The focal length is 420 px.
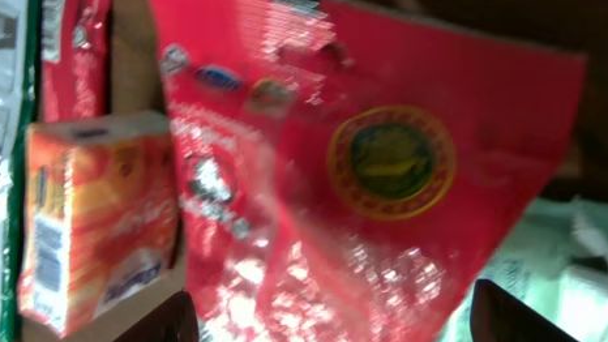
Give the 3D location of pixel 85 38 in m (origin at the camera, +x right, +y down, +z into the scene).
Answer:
(-0.088, -0.054, 0.174)

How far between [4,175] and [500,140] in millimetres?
227

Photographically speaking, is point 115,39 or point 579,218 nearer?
point 579,218

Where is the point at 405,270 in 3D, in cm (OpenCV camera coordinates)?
(2.5, 2.5, 10.4)

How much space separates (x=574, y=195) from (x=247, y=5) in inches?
4.20

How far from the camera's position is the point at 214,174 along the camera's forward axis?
0.129m

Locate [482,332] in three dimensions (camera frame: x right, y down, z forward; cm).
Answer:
(3.8, 3.4, 8.7)

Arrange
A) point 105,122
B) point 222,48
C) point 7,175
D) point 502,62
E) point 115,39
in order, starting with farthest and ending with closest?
point 7,175, point 115,39, point 105,122, point 222,48, point 502,62

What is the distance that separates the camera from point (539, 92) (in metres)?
0.092

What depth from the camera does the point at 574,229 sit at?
4.26 inches

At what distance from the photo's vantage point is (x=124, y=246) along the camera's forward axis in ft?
0.514

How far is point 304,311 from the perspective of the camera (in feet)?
0.402

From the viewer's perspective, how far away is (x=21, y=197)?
0.222m

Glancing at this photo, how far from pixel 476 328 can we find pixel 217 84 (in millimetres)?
90

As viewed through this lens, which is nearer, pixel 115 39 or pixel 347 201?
pixel 347 201

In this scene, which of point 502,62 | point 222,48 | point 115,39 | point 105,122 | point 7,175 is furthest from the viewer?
point 7,175

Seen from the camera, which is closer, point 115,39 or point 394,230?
point 394,230

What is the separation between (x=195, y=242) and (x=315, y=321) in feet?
0.163

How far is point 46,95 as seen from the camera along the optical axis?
18.8cm

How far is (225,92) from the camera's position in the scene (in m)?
0.118

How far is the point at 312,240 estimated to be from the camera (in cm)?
11.3

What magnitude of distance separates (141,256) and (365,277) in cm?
10.0

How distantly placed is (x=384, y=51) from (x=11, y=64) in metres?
0.180
